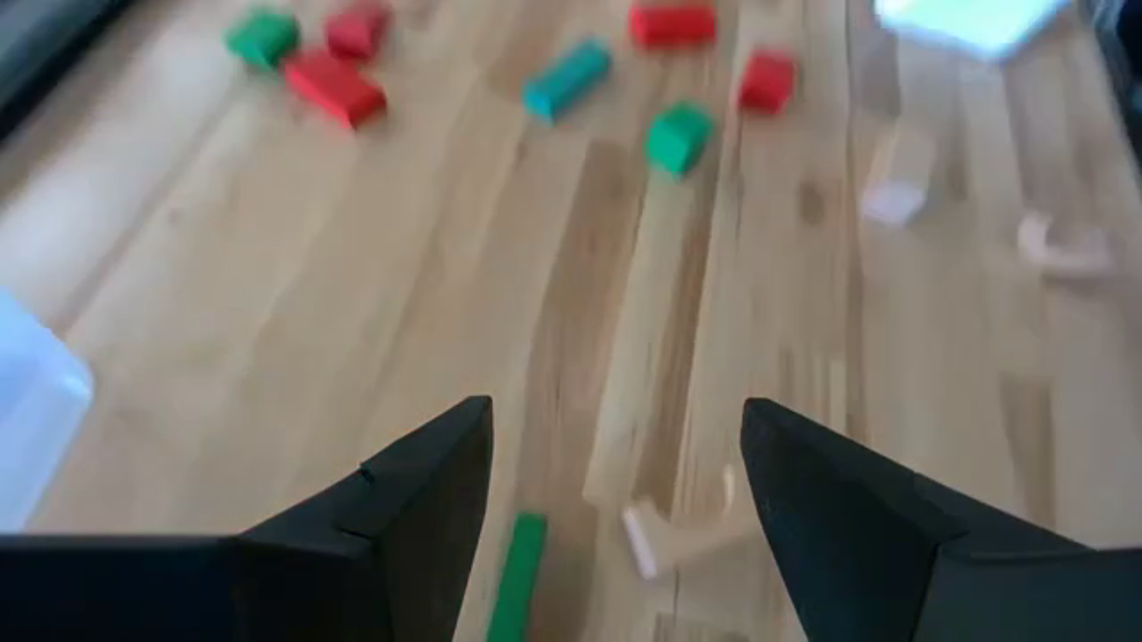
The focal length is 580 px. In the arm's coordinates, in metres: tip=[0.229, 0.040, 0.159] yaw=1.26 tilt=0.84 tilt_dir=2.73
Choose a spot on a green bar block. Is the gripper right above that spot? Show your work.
Green bar block: at (529, 535)
Where the gripper would land: (555, 548)
Offset right in the image ≈ -0.012 m
Offset up in the image ≈ 0.005 m
Image right, in the arm's axes = (cos(yaw), sin(yaw)) = (cos(1.26), sin(1.26)) = (0.306, 0.952)
Image up, in the arm's axes = (-sin(yaw), cos(yaw)) = (-0.952, 0.306)
Move = offset right × image right + offset up × image up = -0.012 × (0.306, 0.952) + 0.005 × (-0.952, 0.306) = (-0.008, -0.010) m
New position = tip + move = (0.229, 0.040) + (-0.008, -0.010) = (0.221, 0.030) m
Distance to move = √((-0.008)² + (-0.010)²) = 0.013 m
Lined up (within 0.02 m)? 0.013 < 0.02, so yes
